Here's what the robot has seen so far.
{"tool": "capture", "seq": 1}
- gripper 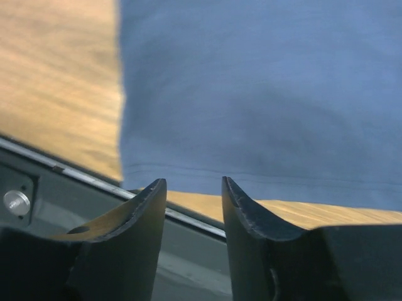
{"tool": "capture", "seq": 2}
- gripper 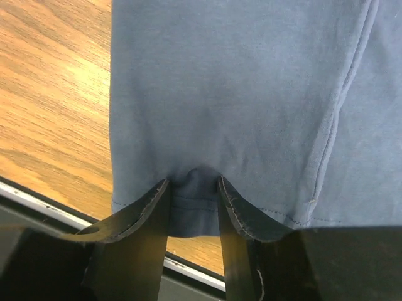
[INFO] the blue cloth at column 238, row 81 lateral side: right
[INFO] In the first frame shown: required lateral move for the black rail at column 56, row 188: left
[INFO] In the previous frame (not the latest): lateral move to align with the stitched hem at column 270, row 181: right 0.068 m
